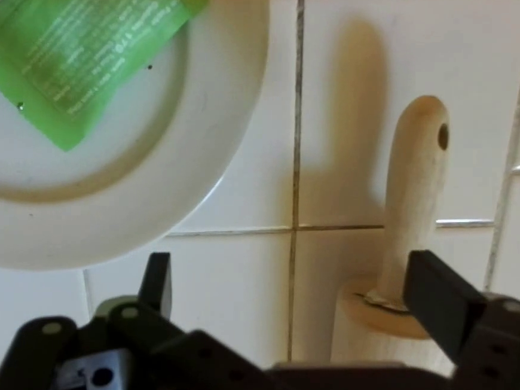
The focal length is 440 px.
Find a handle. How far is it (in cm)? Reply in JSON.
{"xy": [421, 136], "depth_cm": 17.7}
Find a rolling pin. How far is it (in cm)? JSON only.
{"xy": [379, 334], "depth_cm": 19.7}
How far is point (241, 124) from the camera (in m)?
0.190
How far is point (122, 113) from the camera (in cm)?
20.0
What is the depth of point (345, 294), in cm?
21.6
